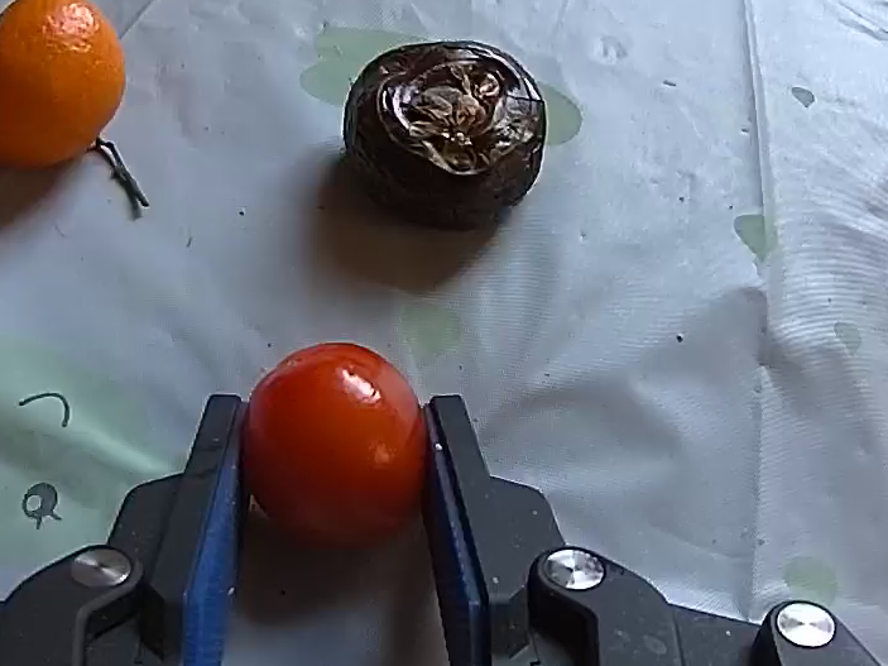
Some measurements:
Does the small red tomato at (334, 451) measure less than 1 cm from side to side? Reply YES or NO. NO.
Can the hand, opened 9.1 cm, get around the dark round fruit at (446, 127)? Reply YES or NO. YES.
